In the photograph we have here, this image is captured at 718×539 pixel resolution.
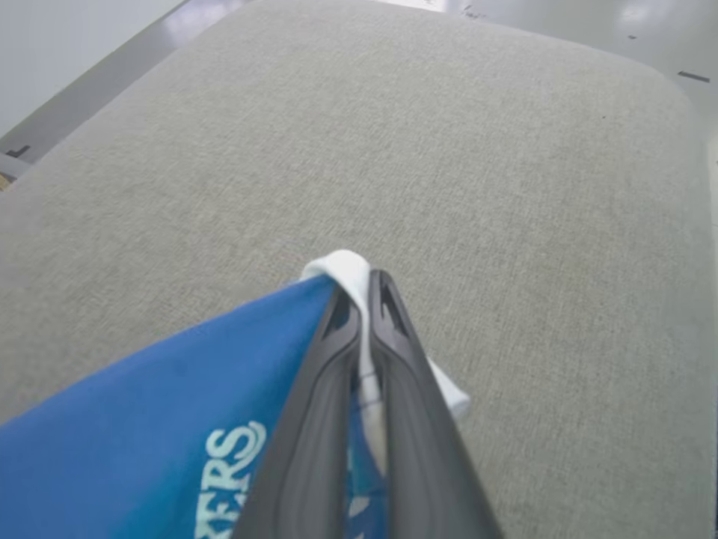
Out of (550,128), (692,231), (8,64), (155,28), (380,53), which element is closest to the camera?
(692,231)

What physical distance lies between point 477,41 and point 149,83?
303mm

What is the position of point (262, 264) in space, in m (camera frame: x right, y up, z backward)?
(-0.054, 0.003, -0.201)

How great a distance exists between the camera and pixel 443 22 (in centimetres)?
34.6

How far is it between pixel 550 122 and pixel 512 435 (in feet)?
0.75

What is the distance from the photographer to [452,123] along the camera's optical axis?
266 millimetres

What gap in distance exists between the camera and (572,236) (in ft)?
0.72

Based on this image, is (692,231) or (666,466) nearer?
(666,466)

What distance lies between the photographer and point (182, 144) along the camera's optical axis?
258 mm

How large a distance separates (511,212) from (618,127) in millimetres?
137

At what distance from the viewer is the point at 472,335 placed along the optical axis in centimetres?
18.5

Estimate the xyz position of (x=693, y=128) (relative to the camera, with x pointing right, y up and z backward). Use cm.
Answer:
(27.2, 11.4, -28.5)

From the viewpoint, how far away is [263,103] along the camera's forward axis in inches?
10.99

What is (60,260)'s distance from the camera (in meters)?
0.21

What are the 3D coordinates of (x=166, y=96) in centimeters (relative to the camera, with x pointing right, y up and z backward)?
(-16.4, 14.7, -29.7)

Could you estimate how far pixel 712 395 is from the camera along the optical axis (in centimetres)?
18.1

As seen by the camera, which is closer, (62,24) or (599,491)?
(599,491)

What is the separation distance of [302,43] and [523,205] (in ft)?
0.83

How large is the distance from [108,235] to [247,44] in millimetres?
234

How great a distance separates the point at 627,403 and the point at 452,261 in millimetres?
108

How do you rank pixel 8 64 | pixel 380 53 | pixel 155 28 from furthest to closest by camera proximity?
pixel 155 28
pixel 8 64
pixel 380 53

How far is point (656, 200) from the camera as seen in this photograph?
24.1 centimetres

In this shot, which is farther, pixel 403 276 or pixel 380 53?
pixel 380 53
